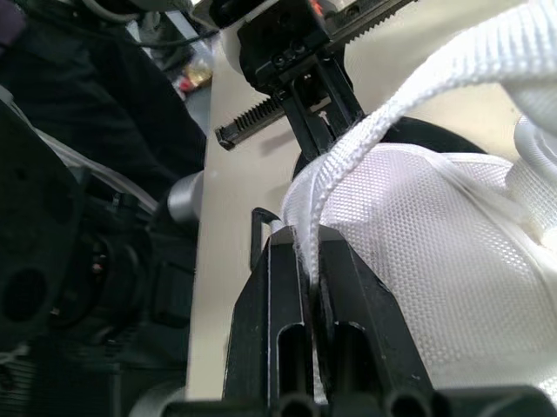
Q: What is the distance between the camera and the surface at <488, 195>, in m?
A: 0.111 m or so.
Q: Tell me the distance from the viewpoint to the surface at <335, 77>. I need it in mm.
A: I'd estimate 145 mm.
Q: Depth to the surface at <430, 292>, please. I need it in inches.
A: Roughly 3.9 in from the viewpoint.
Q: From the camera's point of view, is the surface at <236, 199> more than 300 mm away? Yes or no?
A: No.
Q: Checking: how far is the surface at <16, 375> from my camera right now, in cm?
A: 24.2 cm, roughly.
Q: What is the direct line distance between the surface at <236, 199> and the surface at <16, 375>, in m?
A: Somewhere around 0.205 m.
